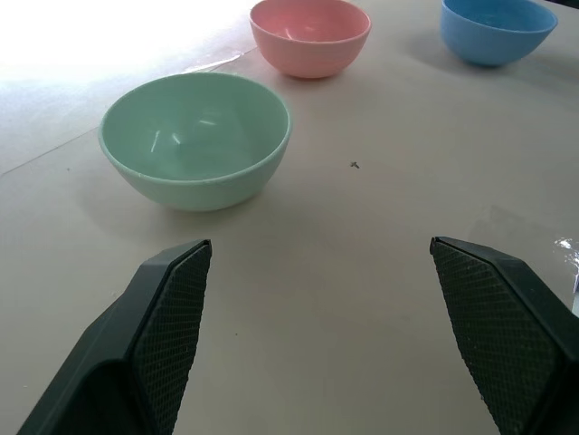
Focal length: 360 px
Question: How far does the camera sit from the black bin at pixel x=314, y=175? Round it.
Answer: I can't answer that: there isn't a black bin in the photo.

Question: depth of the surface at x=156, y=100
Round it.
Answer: The camera sees the surface at x=156, y=100 at a depth of 11 inches.

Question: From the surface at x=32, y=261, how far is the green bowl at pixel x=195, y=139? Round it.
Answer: Going straight from the surface at x=32, y=261 to the green bowl at pixel x=195, y=139 covers 6 inches.

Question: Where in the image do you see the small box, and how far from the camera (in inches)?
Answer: I can't see the small box here.

